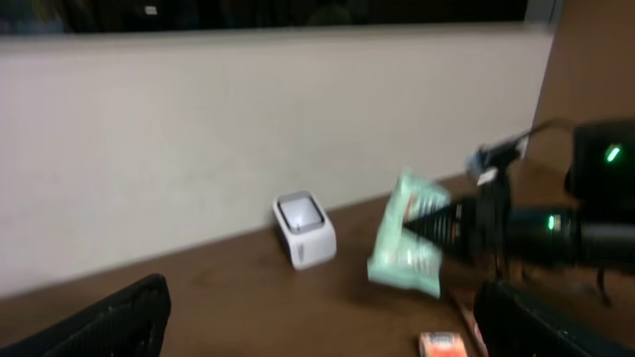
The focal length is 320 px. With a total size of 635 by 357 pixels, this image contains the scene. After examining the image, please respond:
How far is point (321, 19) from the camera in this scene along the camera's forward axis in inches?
23.14

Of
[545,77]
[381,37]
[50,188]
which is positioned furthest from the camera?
[545,77]

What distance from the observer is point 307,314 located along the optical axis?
1.589ft

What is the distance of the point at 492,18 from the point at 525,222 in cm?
67.5

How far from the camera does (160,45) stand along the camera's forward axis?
473mm

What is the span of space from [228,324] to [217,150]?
288 mm

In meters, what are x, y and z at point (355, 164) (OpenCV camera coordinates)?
(0.081, -0.034, 0.726)

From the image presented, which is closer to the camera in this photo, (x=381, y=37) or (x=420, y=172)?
(x=381, y=37)

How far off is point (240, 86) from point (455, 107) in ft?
1.796

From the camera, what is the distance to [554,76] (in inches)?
34.26

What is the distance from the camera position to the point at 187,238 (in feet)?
2.019

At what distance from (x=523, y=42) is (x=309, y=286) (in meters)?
0.806

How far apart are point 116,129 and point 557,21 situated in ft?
3.467

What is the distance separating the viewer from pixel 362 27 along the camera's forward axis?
0.618 metres

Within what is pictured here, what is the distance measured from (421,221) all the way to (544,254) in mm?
113

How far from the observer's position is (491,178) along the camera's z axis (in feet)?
1.093

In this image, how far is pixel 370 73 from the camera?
0.648 metres

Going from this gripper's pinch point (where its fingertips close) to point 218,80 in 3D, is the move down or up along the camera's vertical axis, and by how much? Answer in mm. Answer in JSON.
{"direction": "up", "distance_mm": 195}

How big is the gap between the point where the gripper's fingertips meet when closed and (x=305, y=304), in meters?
0.438

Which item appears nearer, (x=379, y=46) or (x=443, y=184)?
(x=379, y=46)

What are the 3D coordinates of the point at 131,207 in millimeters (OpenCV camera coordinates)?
(-323, 49, 549)

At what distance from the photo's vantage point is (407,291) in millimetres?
527

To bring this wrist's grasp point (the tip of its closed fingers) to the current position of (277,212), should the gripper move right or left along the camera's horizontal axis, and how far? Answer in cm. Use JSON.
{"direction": "left", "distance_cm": 7.6}

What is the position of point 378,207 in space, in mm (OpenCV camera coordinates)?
(138, 67, 758)

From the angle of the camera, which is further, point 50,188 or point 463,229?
point 50,188

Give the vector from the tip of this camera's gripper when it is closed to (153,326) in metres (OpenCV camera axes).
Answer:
(-0.047, 0.009, -0.004)

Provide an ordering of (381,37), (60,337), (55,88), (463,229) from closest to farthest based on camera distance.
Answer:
(60,337), (463,229), (55,88), (381,37)
